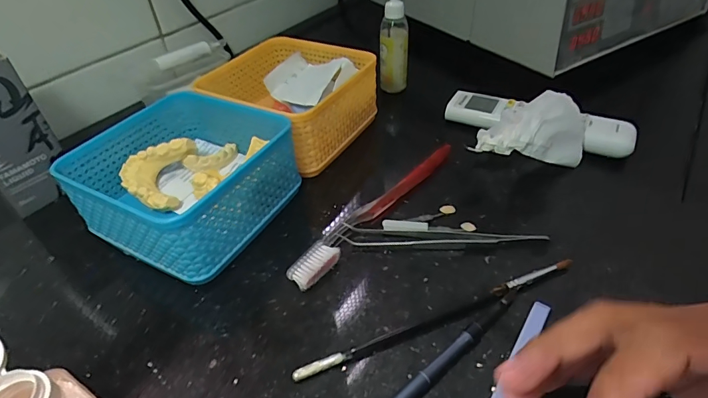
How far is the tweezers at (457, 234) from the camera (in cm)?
30.1
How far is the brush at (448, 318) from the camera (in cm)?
25.6
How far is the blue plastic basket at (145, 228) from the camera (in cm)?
32.5
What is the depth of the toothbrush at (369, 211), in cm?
32.6
